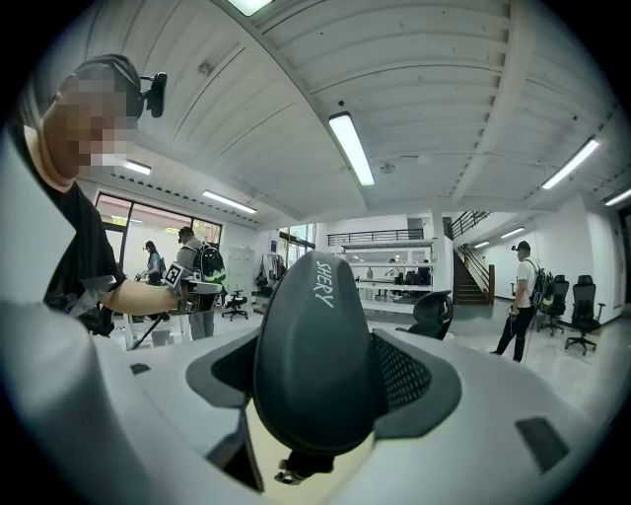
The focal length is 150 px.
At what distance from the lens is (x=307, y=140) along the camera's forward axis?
1.602 m

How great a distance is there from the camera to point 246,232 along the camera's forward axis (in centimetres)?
480.4

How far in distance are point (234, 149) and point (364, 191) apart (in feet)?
7.458

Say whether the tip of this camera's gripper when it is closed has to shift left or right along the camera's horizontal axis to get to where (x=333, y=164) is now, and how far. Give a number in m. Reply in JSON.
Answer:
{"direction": "right", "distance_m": 0.240}

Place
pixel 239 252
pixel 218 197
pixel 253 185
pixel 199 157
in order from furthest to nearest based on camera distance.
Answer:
pixel 239 252, pixel 253 185, pixel 218 197, pixel 199 157

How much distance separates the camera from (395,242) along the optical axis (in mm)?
2546

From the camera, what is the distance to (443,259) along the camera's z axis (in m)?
2.376

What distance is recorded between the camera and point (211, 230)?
387.1 centimetres

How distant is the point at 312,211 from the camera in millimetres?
3853

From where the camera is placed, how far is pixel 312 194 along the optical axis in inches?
117.54

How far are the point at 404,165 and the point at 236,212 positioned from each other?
14.407 feet

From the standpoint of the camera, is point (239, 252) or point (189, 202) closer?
point (189, 202)

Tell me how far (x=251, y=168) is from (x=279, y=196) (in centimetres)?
101.3

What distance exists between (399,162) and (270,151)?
1.857 m

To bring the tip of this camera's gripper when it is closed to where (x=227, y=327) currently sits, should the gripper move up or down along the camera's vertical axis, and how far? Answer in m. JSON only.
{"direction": "down", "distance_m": 1.430}

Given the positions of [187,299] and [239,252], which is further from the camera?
[239,252]

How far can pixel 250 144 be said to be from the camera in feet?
5.290

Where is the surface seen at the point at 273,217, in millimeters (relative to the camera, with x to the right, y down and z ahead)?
(-1404, -1196, 4493)

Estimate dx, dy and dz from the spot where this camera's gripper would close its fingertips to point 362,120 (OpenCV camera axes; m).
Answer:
(0.485, -1.518, 1.149)

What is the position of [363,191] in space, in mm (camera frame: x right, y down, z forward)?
(841, -1190, 2593)

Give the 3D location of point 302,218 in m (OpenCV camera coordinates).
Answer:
(-0.453, -1.043, 4.104)

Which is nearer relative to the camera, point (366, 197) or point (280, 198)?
point (366, 197)

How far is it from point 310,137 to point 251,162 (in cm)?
101.0

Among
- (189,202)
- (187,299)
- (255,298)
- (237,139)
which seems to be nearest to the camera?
(187,299)

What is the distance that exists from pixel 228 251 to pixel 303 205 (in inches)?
96.37

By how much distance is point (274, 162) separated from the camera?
200.5 centimetres

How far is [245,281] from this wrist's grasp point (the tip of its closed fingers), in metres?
4.808
